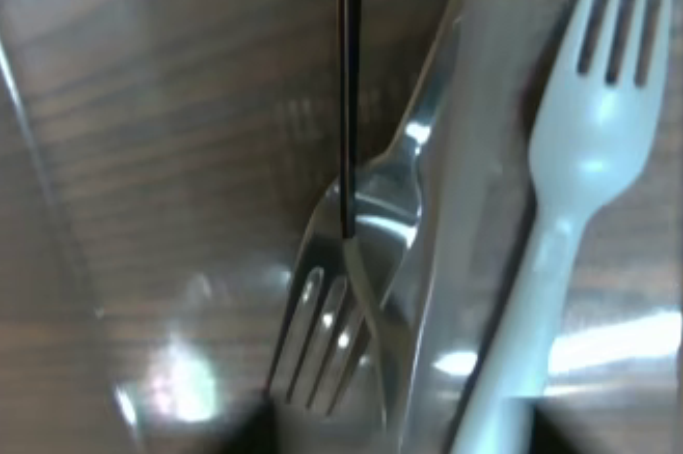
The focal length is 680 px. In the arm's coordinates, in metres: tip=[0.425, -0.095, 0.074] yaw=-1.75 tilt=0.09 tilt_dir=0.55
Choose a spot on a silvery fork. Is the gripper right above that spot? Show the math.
Silvery fork: pixel (360, 253)
Going straight down, the gripper lands at: (421, 198)
Offset right in the picture ≈ -0.015 m
Offset up in the picture ≈ -0.016 m
Picture right, in the arm's axes = (cos(yaw), sin(yaw)) = (cos(-1.75), sin(-1.75)) = (-0.178, -0.984)
Picture up, in the arm's axes = (-sin(yaw), cos(yaw)) = (0.984, -0.178)
Move = offset right × picture right + offset up × picture up = -0.015 × (-0.178, -0.984) + (-0.016) × (0.984, -0.178) = (-0.013, 0.018) m
New position = tip + move = (0.425, -0.095) + (-0.013, 0.018) = (0.412, -0.077) m
Distance to move = √((-0.013)² + 0.018²) = 0.022 m
Lined up (within 0.02 m)? 0.022 ≥ 0.02, so no
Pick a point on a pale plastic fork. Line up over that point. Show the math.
Pale plastic fork: pixel (569, 204)
Going straight down, the gripper lands at: (421, 198)
Offset right in the picture ≈ 0.035 m
Offset up in the picture ≈ 0.003 m
Picture right, in the arm's axes = (cos(yaw), sin(yaw)) = (cos(-1.75), sin(-1.75)) = (-0.178, -0.984)
Picture up, in the arm's axes = (-sin(yaw), cos(yaw)) = (0.984, -0.178)
Move = offset right × picture right + offset up × picture up = 0.035 × (-0.178, -0.984) + 0.003 × (0.984, -0.178) = (-0.003, -0.035) m
New position = tip + move = (0.425, -0.095) + (-0.003, -0.035) = (0.422, -0.130) m
Distance to move = √((-0.003)² + (-0.035)²) = 0.035 m
Lined up before the move (within 0.02 m)? 0.035 ≥ 0.02, so no
